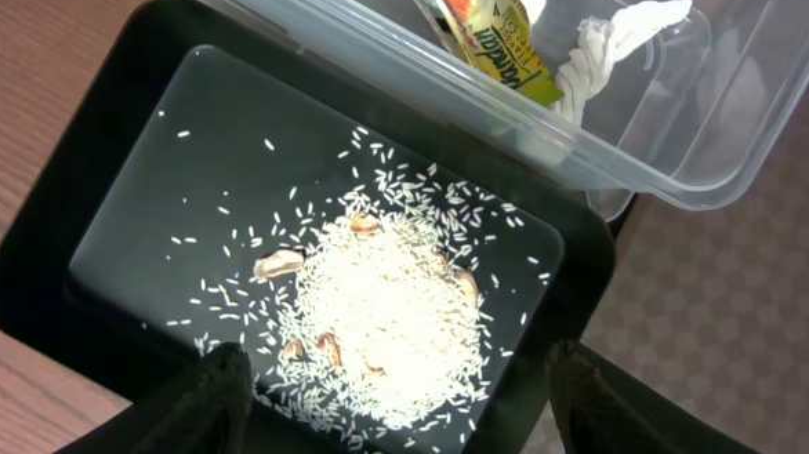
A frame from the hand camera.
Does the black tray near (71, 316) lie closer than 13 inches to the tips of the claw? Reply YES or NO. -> YES
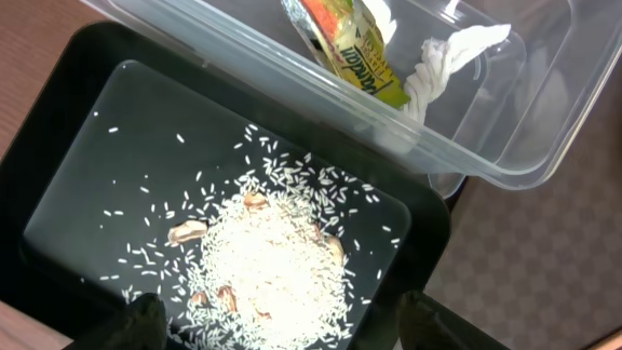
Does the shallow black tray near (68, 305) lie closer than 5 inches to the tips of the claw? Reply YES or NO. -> NO
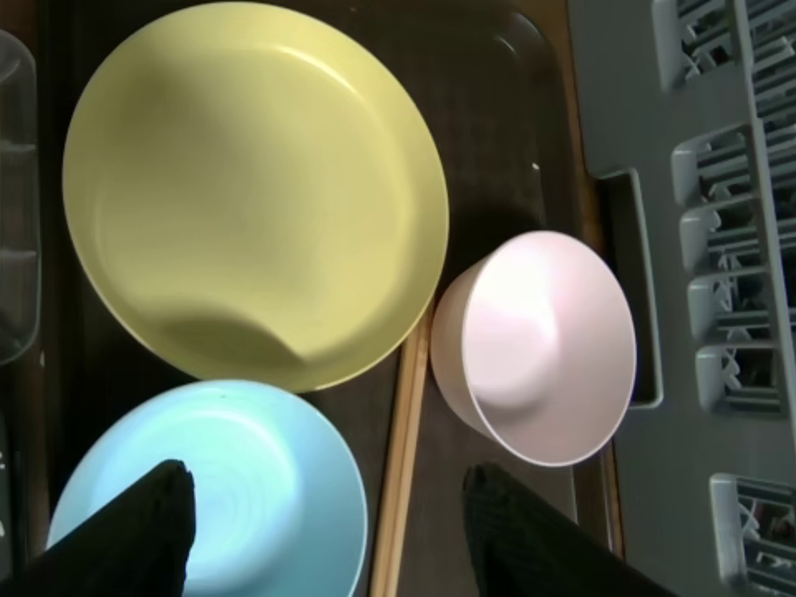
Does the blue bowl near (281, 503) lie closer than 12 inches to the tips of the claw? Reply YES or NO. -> YES
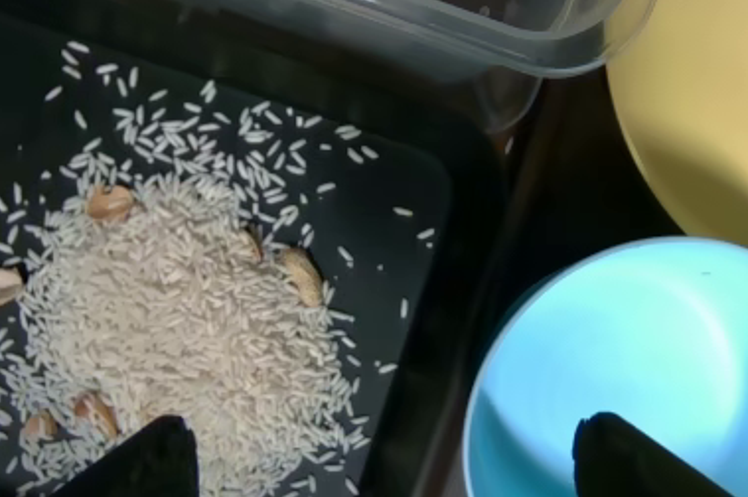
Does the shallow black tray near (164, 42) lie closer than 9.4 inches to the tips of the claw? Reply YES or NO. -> YES
